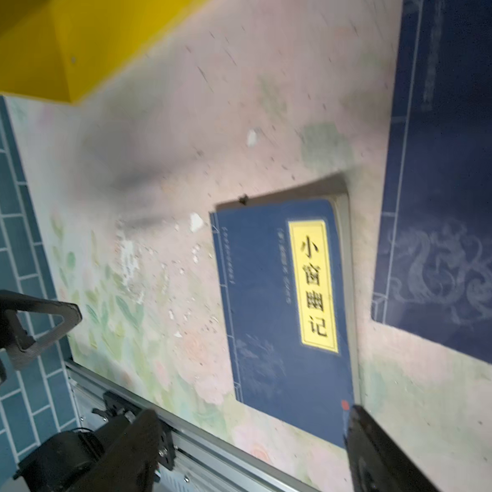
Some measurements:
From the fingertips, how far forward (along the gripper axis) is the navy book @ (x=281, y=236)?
Close to 14.0 cm.
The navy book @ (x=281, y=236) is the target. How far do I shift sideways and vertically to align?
2.7 cm right and 0.4 cm up.
